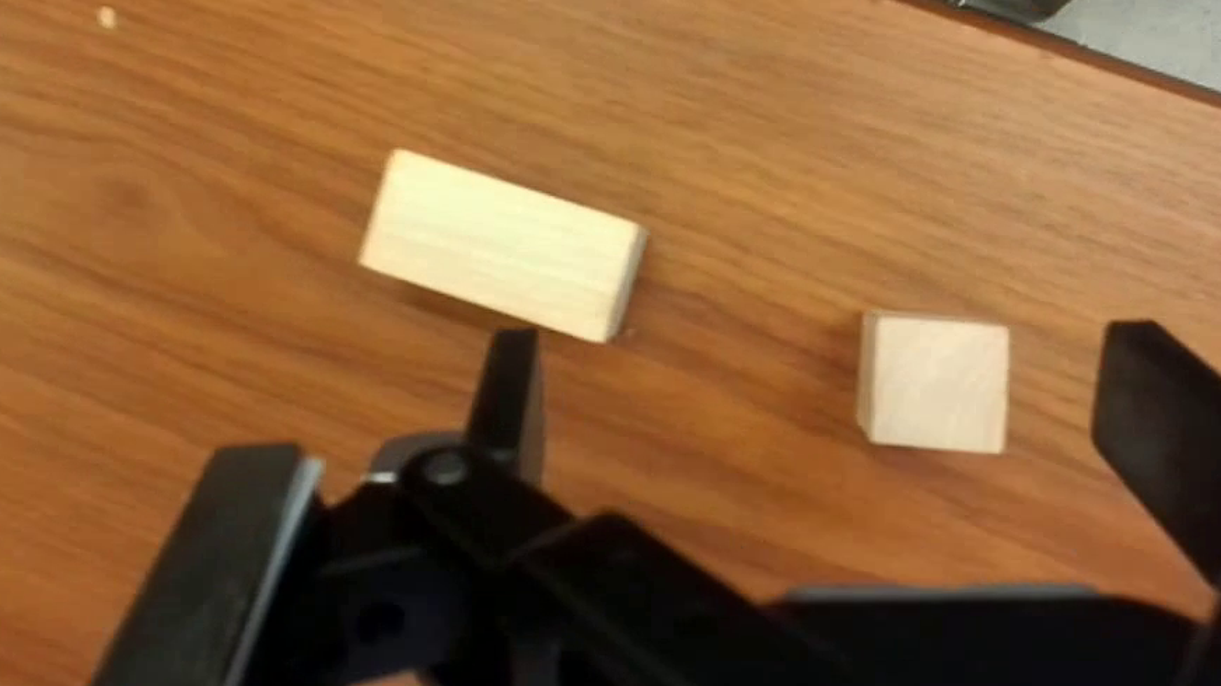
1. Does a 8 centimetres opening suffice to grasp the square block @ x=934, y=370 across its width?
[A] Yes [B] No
[A]
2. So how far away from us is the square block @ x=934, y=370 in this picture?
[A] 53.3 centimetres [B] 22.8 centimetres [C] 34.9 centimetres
[B]
